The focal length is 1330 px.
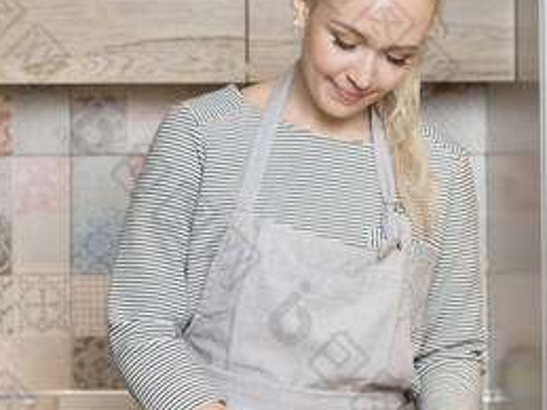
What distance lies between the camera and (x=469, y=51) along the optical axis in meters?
2.65

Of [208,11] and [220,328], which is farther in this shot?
[208,11]

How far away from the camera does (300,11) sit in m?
1.66

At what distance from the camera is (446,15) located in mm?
2645

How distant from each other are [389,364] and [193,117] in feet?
1.31

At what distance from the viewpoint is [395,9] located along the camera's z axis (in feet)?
5.18

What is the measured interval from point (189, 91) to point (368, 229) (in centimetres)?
122

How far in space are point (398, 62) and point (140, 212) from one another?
364mm

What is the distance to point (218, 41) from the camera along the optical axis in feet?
8.53

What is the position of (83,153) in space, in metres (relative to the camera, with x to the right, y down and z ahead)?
(-0.42, -0.11, 2.92)

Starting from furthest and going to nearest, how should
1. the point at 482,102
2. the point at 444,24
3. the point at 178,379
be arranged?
the point at 482,102 > the point at 444,24 > the point at 178,379

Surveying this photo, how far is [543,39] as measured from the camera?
2.55 m

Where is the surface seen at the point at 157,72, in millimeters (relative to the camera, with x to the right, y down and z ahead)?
(-228, -259, 2595)

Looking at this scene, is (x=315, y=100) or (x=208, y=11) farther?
(x=208, y=11)

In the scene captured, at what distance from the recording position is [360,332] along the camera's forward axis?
1.70 m

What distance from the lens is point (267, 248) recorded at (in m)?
1.67

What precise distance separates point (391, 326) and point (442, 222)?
0.16m

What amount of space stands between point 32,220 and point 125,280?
1365 mm

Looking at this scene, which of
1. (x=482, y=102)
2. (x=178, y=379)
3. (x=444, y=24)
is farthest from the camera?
(x=482, y=102)

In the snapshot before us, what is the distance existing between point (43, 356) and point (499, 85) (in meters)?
1.14

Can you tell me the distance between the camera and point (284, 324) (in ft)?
5.51

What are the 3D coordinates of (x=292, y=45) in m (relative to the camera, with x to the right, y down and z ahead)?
(0.04, -0.31, 2.61)

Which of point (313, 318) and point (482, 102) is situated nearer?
point (313, 318)
